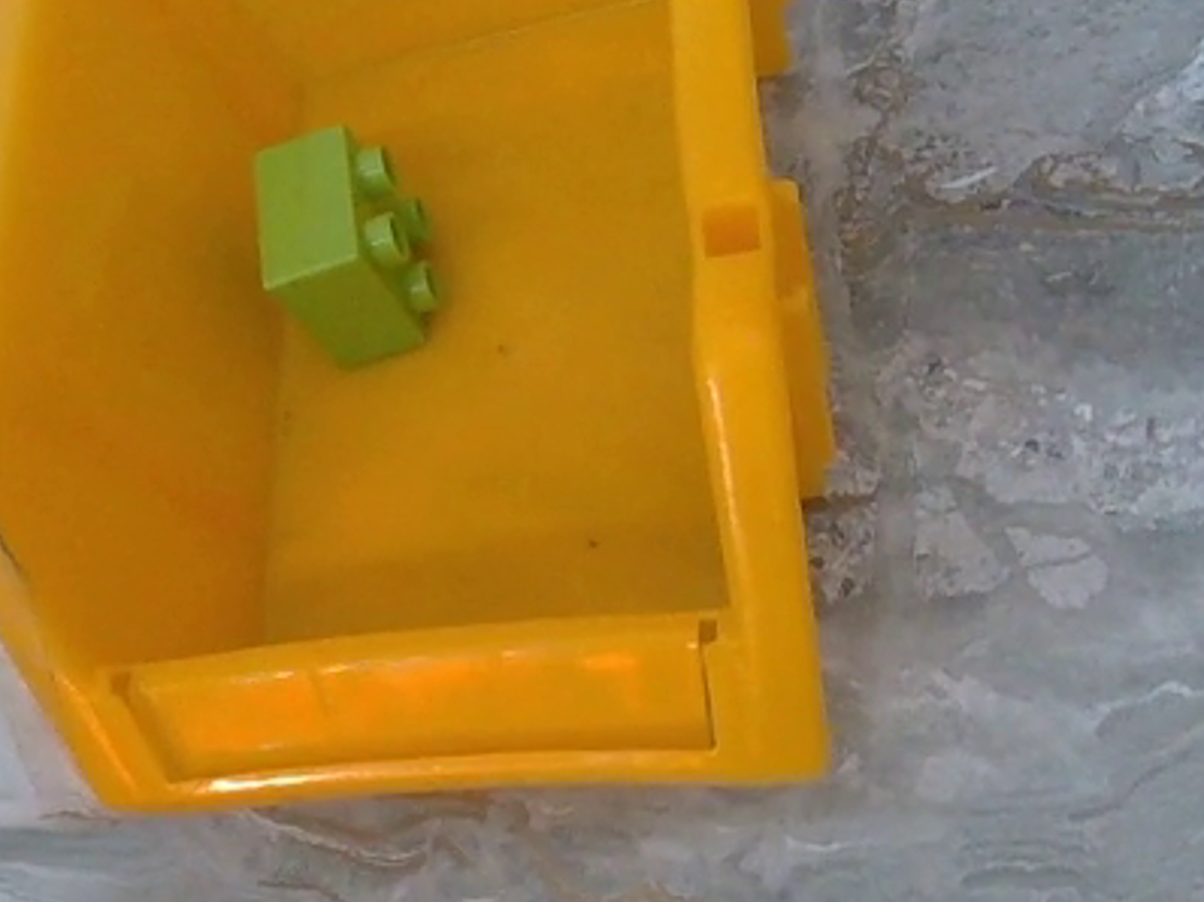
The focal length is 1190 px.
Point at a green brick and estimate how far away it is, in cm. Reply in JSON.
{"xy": [343, 243], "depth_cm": 21.0}
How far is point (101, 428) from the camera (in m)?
0.190
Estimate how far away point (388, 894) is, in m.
0.212
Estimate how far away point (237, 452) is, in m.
0.227
